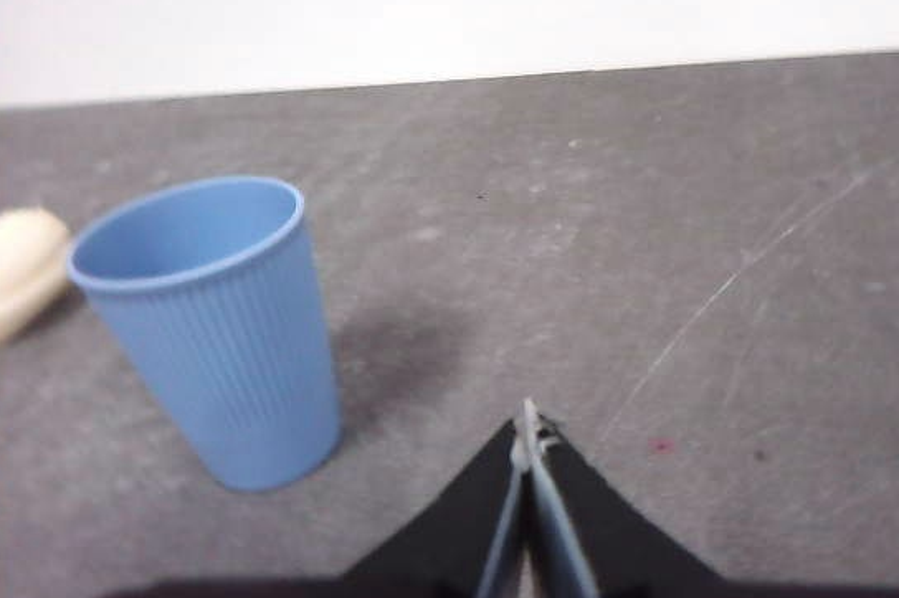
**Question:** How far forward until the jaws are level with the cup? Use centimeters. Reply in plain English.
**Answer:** Around 11 cm forward.

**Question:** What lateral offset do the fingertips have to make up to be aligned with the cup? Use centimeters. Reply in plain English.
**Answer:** Roughly 10 cm left for the cup.

